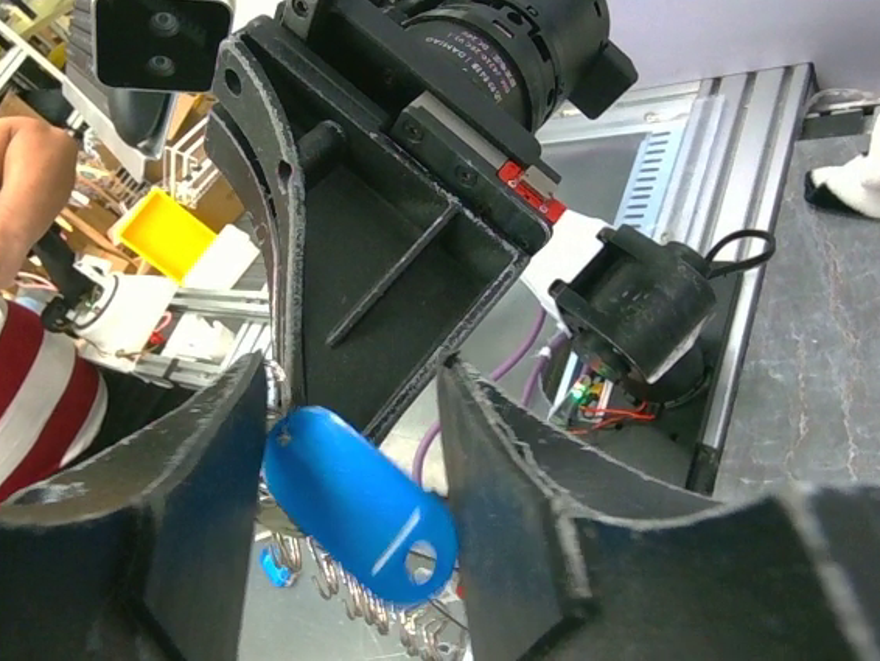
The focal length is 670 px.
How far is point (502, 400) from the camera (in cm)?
11.2
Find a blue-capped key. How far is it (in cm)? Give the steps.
Location: (350, 498)
Edges: (274, 426), (445, 583)
Size in pixels = √((445 - 274)² + (583 - 426)²) = 232 px
True size ≈ 4.6 cm
Depth = focal length × true size / size in pixels = 670 × 4.6 / 232 = 13.3 cm
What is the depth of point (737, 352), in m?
0.482
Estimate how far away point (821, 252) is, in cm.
48.6
